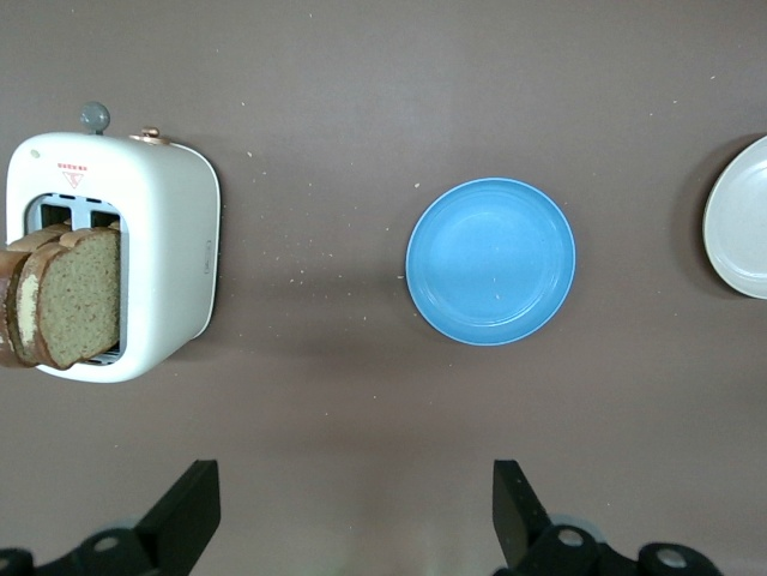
Pick the object that is smaller in real life, the slice or the blue plate at (491, 249).
A: the slice
B: the blue plate
A
For the toaster at (145, 180) to reach the location of the slice at (67, 297), what distances along the camera's left/right, up/down and forward/back are needed?
A: 2 inches right, 4 inches down, 1 inch back
B: 2 inches right, 4 inches up, 1 inch back
C: 2 inches left, 4 inches up, 1 inch back
D: 2 inches left, 4 inches down, 1 inch back
D
Where the blue plate at (491, 249) is the reference, is the toaster right or left of it in the photo?
A: left
B: right
A
The blue plate at (491, 249) is staying where it is; to get the slice there, must it go farther from the camera or closer to it?
A: farther
B: closer
A
